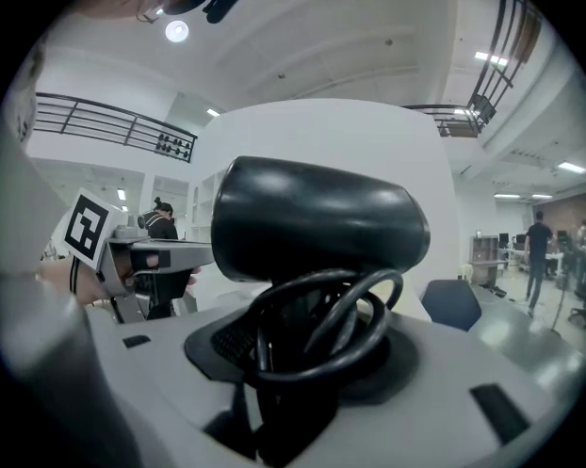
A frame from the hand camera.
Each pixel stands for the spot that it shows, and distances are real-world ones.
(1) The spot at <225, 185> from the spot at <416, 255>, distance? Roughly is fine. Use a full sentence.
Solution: The real-world distance between the spot at <225, 185> and the spot at <416, 255> is approximately 131 mm.
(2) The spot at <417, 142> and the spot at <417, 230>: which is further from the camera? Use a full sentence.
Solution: Of the two, the spot at <417, 142> and the spot at <417, 230>, the farther is the spot at <417, 142>.
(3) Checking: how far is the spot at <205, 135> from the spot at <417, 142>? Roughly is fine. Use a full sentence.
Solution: The spot at <417, 142> lies at a distance from the spot at <205, 135> of about 3616 mm.
